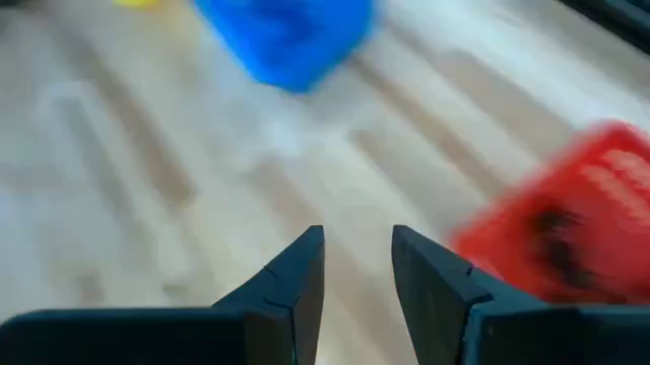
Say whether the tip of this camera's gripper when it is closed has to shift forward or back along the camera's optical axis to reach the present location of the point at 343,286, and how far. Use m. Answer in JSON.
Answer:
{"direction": "forward", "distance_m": 0.143}

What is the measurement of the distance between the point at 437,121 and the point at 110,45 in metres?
0.372

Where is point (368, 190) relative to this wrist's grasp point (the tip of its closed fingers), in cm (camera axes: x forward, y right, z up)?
(15.0, 1.8, 1.3)

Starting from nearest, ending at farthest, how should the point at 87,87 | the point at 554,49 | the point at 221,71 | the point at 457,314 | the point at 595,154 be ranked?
the point at 457,314
the point at 595,154
the point at 554,49
the point at 221,71
the point at 87,87

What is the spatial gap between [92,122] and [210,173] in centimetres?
17.3

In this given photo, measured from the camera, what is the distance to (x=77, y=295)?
32.6 cm

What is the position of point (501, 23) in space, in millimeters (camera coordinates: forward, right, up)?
(250, 130, 122)

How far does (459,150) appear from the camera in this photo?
0.244m

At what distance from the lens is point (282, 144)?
11.32 inches

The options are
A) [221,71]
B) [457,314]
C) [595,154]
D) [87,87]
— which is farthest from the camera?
[87,87]

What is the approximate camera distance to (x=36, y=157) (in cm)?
37.9

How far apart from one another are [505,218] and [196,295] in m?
0.255

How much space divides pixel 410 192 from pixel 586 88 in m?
0.138

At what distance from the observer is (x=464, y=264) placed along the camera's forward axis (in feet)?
0.252

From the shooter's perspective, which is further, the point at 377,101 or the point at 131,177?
the point at 131,177

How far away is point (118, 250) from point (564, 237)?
37.7 centimetres

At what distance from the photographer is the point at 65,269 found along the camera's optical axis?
337mm

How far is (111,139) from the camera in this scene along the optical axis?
0.349m

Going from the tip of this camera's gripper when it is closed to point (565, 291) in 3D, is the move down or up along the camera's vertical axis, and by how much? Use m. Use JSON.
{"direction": "down", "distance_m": 0.050}

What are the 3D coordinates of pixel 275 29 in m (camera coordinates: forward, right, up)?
(0.309, -0.052, 0.144)

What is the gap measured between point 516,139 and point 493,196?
4.4 centimetres

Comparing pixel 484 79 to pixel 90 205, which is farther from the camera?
pixel 90 205

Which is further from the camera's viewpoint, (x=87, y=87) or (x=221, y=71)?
(x=87, y=87)

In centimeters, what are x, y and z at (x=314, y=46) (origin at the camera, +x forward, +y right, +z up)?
(27.0, -1.4, 11.2)

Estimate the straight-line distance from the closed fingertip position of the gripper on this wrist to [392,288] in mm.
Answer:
149

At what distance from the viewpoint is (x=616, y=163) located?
0.619 feet

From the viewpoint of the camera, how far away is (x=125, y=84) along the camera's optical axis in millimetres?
357
